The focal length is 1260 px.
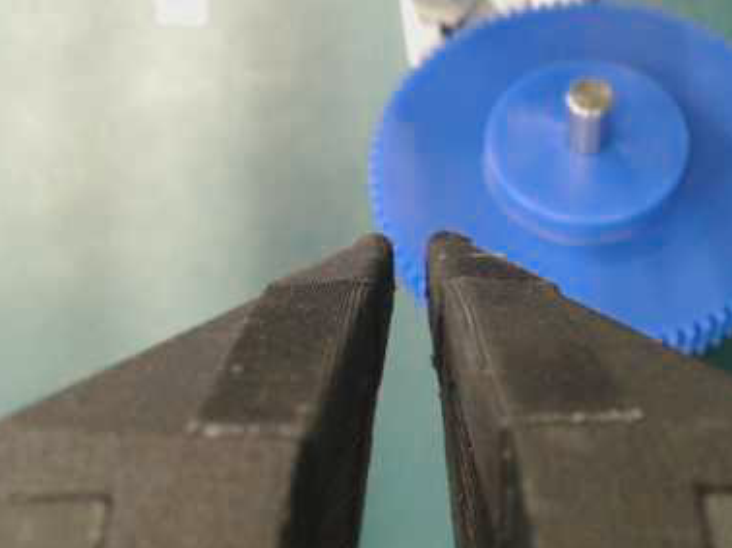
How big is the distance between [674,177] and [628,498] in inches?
10.28

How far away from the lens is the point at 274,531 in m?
0.075

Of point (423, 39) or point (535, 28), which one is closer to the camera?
point (535, 28)

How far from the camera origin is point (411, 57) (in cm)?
41.9

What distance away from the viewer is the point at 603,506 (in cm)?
7.6

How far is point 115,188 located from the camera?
1.377ft

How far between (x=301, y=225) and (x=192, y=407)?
31.7 cm

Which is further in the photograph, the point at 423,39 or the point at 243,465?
the point at 423,39

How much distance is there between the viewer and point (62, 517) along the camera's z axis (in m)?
0.075

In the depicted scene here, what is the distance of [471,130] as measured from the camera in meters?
0.352

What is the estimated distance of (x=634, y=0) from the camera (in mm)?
435

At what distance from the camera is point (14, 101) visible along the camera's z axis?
17.46 inches

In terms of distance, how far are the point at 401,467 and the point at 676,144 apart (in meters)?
0.118

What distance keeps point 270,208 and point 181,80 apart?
6.5cm

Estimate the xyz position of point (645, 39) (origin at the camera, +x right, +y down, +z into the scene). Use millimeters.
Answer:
(82, -68, 362)

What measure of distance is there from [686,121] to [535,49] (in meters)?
0.050

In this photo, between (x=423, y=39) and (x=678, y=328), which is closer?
(x=678, y=328)

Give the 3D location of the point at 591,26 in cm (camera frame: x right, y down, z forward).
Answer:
(6.7, -7.3, 36.7)

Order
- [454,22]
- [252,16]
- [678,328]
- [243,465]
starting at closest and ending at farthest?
1. [243,465]
2. [678,328]
3. [454,22]
4. [252,16]

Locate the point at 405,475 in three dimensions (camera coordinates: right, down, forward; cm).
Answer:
(1.1, 5.7, 35.7)

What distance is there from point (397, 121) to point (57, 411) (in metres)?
0.276

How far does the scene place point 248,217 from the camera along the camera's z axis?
408 mm

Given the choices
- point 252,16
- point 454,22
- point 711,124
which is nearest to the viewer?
point 711,124
